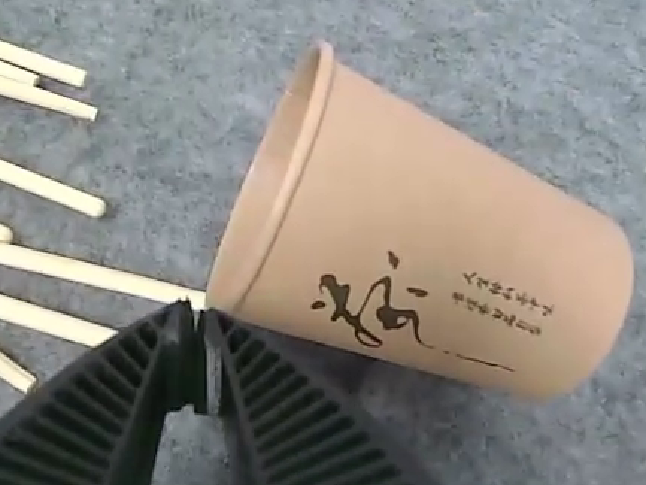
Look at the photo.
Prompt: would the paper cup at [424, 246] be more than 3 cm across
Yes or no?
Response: Yes

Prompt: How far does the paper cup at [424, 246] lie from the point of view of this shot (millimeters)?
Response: 127 mm

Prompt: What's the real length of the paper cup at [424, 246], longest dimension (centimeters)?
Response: 8.7 cm

